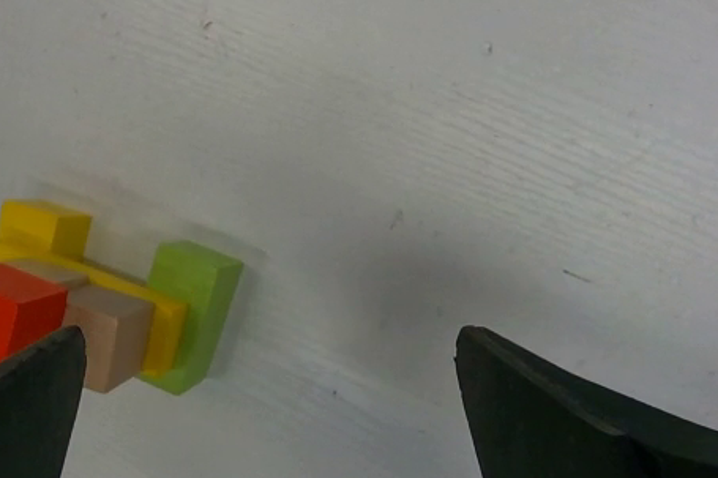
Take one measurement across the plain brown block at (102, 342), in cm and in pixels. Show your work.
Real span ~ 3.2 cm
Endpoints: (94, 389), (113, 291)
Span in the image = sqrt((113 - 94)**2 + (389 - 291)**2) = 100 px
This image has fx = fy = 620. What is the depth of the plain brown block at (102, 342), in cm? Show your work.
Depth = focal length * real span / span in the image = 620 * 3.2 / 100 = 19.8 cm
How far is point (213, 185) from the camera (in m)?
0.23
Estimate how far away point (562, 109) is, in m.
0.20
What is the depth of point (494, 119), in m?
0.21
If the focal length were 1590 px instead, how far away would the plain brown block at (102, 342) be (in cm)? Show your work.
Depth = focal length * real span / span in the image = 1590 * 3.2 / 100 = 50.9 cm
